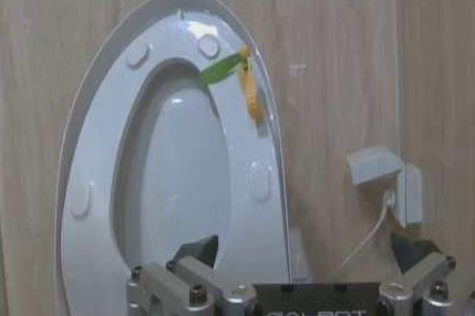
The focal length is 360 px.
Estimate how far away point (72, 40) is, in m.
0.92
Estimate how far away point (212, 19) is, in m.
0.65
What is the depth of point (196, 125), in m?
0.66
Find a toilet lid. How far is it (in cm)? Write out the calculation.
Pixel: (169, 164)
Endpoints: (59, 176), (282, 158)
Span in pixels = sqrt((282 - 59)^2 + (176 - 158)^2) = 224 px
Actual span ≈ 37.2 cm
Depth = focal length * actual span / span in pixels = 360 * 37.2 / 224 = 59.8 cm
